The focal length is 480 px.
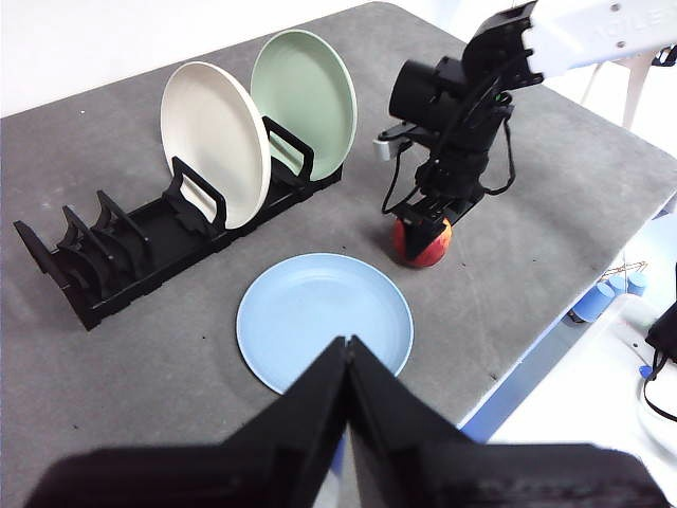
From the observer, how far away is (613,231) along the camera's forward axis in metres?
0.717

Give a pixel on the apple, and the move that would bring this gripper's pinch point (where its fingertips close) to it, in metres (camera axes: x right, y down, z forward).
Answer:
(435,251), offset (0.112, -0.034, 0.485)

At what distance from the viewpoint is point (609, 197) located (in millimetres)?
768

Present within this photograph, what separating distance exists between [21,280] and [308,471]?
62.0 cm

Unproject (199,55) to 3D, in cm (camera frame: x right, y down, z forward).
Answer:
(-28.0, -38.0, 92.2)

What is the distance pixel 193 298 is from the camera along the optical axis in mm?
576

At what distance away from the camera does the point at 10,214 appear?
24.86 inches

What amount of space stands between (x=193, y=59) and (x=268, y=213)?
434 mm

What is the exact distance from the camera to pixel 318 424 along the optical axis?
0.277 feet

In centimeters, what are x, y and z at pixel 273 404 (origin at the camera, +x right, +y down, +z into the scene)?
(-1.4, 2.9, 9.3)

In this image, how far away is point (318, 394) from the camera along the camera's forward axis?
96mm

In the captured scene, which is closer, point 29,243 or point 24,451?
point 24,451

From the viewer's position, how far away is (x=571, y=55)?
393 millimetres

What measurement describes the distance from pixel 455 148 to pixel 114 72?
64.9cm

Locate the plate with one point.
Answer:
(325, 337)

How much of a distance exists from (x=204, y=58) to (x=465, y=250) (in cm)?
61.3

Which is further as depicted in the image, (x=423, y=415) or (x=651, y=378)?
(x=651, y=378)

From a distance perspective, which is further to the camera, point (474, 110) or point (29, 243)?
point (29, 243)

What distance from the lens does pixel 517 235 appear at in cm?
69.2
